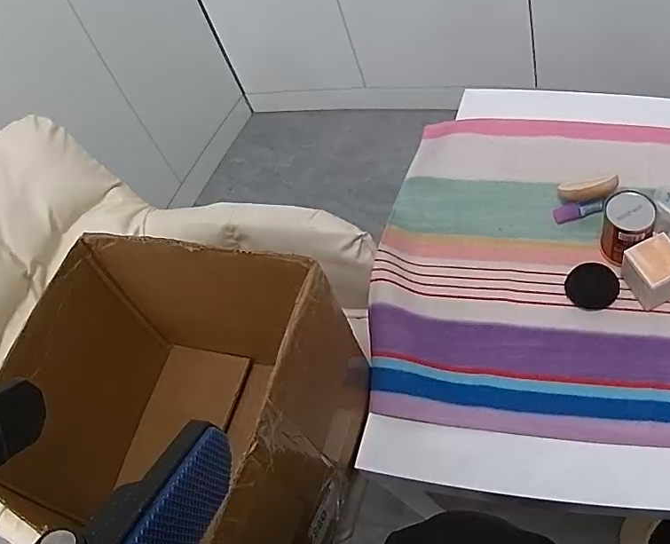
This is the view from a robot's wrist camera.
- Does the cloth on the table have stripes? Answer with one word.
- Yes
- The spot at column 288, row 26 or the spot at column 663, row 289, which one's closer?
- Pretty sure it's the spot at column 663, row 289.
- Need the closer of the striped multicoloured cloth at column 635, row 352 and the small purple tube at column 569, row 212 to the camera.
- It looks like the striped multicoloured cloth is nearer.
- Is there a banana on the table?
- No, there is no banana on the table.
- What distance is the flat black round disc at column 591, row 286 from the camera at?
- 50.0 cm or so.
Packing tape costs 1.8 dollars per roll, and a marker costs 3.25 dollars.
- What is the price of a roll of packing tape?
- A roll of packing tape costs 1.8 dollars.
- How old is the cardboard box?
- I can't tell the box's age from a photo.
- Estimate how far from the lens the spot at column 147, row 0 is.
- Somewhere near 122.2 cm.
